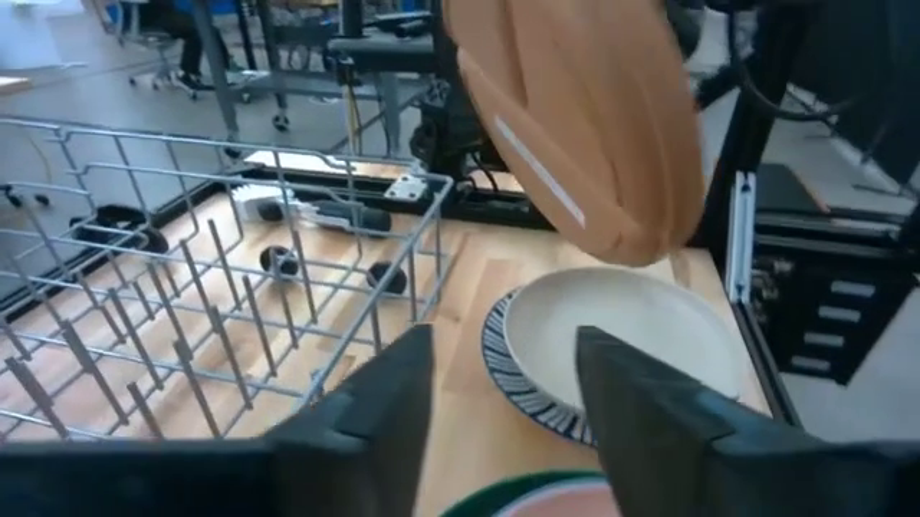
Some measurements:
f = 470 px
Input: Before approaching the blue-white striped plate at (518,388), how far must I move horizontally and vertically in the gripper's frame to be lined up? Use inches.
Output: 1.2 right; 6.2 down
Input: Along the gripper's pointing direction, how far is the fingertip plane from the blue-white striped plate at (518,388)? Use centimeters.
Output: 20.8
